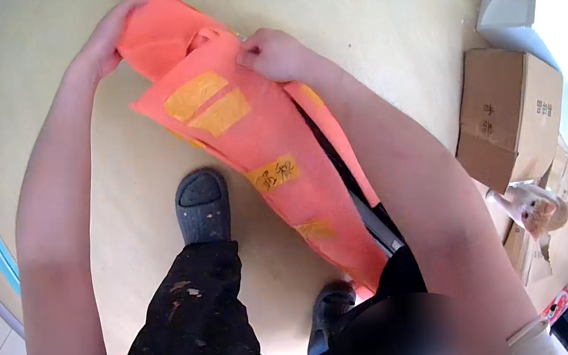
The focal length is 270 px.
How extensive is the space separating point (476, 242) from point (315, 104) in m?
0.277

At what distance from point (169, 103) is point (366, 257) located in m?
0.423

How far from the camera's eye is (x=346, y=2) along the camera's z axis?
44.8cm

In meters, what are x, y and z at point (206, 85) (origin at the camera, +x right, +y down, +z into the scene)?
(-0.107, -0.130, 0.356)

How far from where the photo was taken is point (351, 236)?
18.29 inches

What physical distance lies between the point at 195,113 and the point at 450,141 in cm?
56.3

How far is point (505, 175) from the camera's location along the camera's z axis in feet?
1.411

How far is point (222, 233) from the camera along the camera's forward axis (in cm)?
51.6

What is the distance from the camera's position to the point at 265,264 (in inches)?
24.03

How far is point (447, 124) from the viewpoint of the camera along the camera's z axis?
21.85 inches

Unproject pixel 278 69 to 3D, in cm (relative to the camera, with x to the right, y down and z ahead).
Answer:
(-0.6, -13.6, 32.6)

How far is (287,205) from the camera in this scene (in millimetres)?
454

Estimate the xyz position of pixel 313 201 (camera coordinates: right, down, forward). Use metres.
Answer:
(0.048, 0.040, 0.444)

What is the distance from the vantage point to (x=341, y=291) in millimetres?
653

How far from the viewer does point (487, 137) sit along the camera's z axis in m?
0.467

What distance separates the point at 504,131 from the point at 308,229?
45.4 cm
